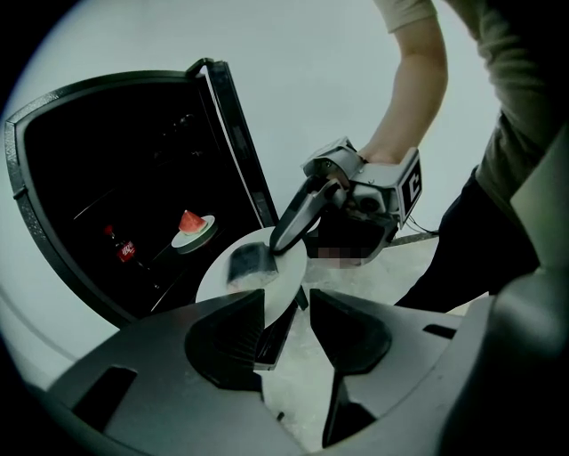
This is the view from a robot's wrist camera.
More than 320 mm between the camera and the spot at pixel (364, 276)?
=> yes
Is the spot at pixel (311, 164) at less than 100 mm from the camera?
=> no
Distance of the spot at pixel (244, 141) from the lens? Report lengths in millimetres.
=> 255 mm
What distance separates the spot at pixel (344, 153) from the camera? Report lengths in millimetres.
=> 126 mm
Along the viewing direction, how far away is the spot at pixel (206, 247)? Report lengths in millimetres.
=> 501 mm
